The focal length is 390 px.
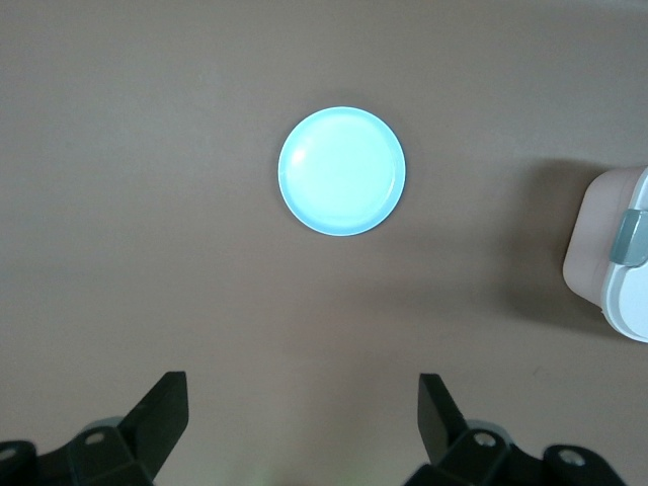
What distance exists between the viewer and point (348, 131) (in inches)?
22.69

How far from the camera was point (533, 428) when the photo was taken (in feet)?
2.162

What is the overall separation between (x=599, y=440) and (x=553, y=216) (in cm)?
39.9

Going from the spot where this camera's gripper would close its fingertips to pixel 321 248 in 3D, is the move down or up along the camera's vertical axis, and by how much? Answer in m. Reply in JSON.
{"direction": "up", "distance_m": 0.060}

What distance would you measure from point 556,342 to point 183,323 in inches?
23.82

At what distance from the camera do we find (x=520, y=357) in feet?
2.094

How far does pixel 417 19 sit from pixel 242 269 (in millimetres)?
450

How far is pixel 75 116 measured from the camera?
58.0 cm

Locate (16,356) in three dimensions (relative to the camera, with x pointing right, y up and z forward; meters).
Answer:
(-0.512, -0.181, 0.642)

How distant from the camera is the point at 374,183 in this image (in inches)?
23.16

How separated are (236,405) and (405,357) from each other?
29.3cm

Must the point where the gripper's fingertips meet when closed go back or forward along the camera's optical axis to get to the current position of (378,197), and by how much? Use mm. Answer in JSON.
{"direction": "forward", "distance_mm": 427}

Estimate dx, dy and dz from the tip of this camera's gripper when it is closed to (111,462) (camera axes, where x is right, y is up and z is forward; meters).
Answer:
(-0.043, 0.009, -0.067)

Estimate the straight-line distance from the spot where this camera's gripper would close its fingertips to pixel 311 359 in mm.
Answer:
491

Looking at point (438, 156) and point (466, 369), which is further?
point (466, 369)

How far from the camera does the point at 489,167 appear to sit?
23.21 inches

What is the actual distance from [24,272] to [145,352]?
22.7 centimetres

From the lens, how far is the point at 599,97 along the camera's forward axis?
0.572 metres

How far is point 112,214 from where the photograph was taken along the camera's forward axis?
60.3cm

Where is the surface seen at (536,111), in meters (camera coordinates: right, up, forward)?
(0.309, 0.200, 0.576)

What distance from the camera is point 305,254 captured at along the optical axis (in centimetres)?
61.2

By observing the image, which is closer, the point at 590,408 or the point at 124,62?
the point at 124,62

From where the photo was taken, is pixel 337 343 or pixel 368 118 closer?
pixel 368 118

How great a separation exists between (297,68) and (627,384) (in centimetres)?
73.2

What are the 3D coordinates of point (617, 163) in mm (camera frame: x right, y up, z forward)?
(438, 127, 587)
